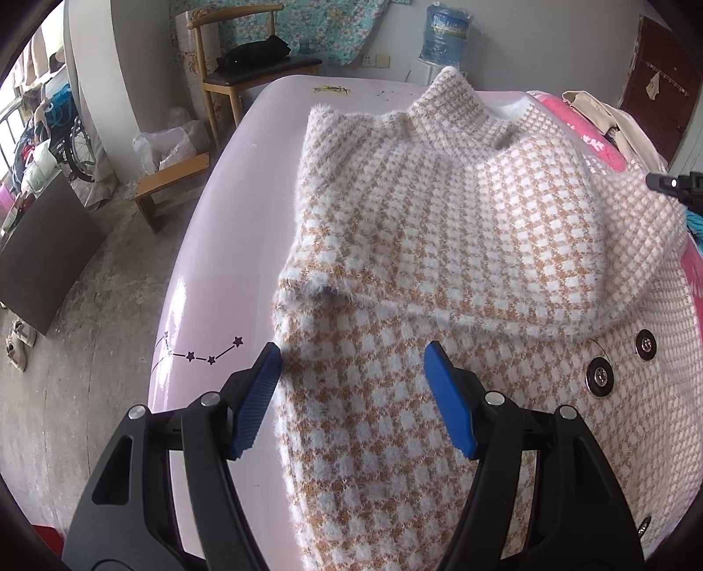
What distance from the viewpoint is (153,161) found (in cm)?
86.0

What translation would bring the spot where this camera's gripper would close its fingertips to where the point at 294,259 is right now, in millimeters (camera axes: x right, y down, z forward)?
(-30, -45, 4)

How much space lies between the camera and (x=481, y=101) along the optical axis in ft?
0.91

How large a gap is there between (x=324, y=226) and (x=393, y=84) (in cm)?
41.9

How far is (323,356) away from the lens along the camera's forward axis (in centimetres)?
11.9

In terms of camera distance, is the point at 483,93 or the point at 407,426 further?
the point at 483,93

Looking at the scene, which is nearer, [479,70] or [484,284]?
[484,284]

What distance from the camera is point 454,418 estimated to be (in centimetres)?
7.5

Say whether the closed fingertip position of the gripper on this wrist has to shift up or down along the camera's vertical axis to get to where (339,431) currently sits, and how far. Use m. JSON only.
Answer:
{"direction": "down", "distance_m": 0.029}

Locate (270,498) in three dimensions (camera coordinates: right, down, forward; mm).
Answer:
(-37, 98, 88)

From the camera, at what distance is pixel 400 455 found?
0.10 meters

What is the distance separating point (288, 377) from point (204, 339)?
0.181 feet

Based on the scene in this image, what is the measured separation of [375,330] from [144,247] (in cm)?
99.0

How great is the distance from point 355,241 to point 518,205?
0.434ft

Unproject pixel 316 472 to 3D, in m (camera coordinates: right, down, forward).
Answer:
(-0.015, 0.077, 0.088)

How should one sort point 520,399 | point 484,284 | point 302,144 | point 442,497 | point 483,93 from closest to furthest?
point 442,497
point 520,399
point 484,284
point 302,144
point 483,93

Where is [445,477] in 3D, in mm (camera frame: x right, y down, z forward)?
(41, 88, 91)

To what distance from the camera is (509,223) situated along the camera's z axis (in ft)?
0.56

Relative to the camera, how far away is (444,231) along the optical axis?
16.3cm

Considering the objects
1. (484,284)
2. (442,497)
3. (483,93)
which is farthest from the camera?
(483,93)

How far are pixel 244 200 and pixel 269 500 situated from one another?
0.19m

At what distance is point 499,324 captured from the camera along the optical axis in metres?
0.13

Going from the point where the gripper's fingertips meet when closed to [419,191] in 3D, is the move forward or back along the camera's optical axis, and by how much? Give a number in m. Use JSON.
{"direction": "forward", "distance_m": 0.052}

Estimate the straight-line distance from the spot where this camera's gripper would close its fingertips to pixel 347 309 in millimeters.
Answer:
21

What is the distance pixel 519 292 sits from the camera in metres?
0.14

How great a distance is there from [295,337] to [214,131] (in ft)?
4.15
